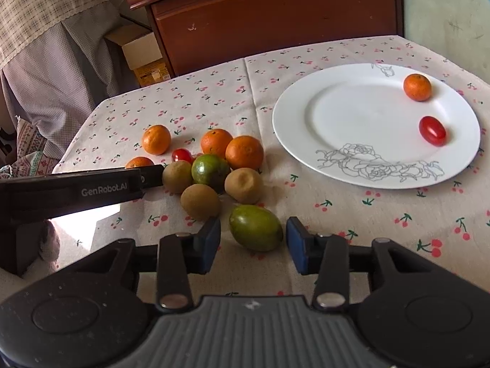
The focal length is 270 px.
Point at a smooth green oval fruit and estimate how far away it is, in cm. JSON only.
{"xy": [256, 227], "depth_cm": 15.2}
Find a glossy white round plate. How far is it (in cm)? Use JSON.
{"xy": [349, 120], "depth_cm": 23.8}
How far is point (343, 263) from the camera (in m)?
0.073
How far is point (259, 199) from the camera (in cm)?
19.5
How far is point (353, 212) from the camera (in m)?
0.169
